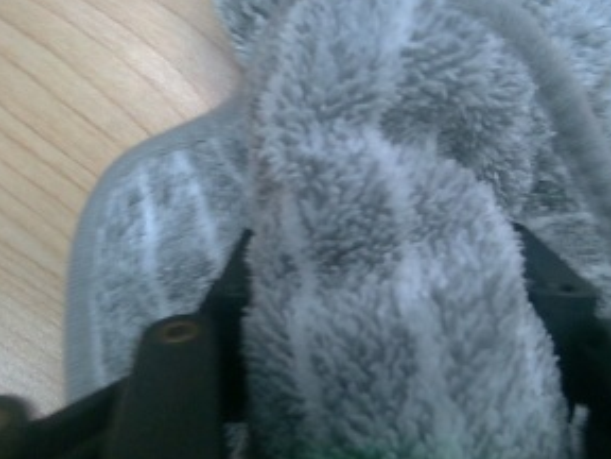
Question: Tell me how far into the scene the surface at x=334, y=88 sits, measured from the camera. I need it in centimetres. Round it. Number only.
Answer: 8

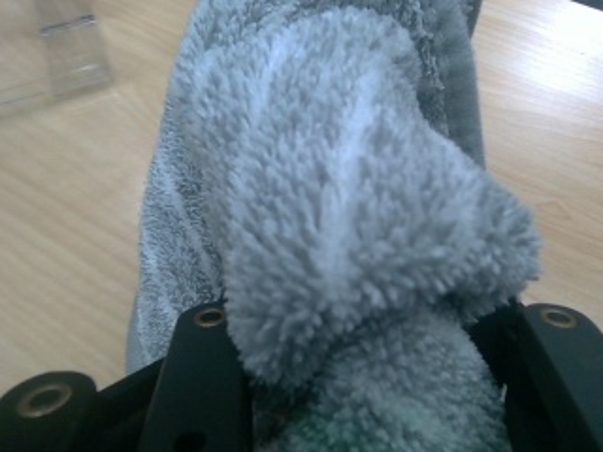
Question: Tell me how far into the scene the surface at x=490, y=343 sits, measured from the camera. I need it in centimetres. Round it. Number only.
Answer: 8

